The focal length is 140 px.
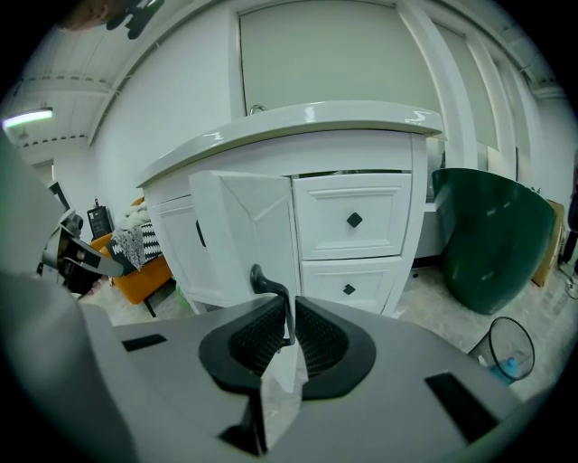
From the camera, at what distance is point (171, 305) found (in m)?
0.719

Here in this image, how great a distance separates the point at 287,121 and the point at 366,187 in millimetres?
223

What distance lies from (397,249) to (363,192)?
0.195m

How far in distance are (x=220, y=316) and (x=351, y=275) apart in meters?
0.382

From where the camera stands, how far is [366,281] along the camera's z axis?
367mm

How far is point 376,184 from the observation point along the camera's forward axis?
0.275 metres

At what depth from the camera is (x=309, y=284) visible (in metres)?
0.402

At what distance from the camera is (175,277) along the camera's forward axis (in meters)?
0.544

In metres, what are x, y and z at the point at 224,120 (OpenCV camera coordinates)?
(-0.402, -0.697, 0.685)

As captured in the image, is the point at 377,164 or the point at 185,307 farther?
the point at 185,307

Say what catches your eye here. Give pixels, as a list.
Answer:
- upright black handle (265,282)

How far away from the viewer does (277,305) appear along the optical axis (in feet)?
0.309

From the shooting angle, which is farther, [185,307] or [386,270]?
[185,307]

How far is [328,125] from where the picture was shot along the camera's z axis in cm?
23.7

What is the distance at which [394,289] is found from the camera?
1.196 ft

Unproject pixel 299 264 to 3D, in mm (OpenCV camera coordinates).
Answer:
(34, 100, 389)

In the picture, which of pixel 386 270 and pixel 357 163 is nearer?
pixel 357 163

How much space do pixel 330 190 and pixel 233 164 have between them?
0.251 metres
